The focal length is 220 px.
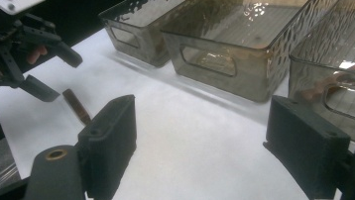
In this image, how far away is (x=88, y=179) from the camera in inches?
2.70

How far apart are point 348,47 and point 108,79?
1.205ft

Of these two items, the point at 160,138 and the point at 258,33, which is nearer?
the point at 160,138

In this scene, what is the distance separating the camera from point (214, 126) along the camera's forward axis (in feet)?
0.817

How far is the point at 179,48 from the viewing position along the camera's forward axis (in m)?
0.283

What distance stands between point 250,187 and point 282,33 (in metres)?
0.154

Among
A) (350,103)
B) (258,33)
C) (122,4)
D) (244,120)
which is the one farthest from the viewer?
(122,4)

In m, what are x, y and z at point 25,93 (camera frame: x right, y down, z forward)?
(-0.293, -0.013, 0.419)

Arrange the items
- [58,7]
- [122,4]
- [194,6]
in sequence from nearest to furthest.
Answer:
[194,6]
[122,4]
[58,7]

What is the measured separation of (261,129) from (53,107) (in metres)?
0.327

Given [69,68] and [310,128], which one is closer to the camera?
[310,128]

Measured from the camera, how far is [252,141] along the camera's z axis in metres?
0.222

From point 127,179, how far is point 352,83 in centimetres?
22.0

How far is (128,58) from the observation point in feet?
1.360

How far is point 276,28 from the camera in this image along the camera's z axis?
355 millimetres

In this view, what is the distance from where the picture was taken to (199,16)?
0.339m

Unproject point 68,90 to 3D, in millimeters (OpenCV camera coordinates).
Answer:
(-190, -17, 381)

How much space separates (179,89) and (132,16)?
0.771 feet

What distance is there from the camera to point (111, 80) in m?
0.375

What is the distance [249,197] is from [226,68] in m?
0.145

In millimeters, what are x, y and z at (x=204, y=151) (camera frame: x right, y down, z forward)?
(29, 54, 229)

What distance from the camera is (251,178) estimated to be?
0.196 meters

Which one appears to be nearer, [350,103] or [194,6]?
[350,103]
